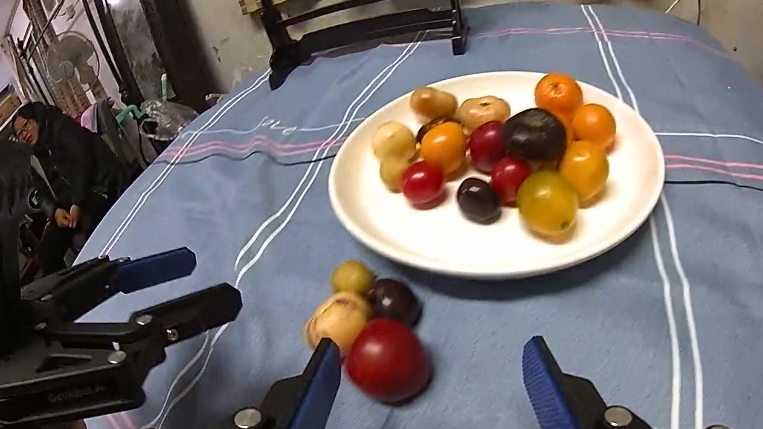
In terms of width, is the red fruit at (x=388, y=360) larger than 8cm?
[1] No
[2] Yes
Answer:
[1]
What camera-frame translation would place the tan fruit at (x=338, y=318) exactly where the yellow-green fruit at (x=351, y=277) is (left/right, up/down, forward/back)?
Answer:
Right by 0.1cm, up by 2.0cm, forward by 3.1cm.
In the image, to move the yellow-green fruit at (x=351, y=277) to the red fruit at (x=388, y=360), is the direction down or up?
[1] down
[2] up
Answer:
[1]
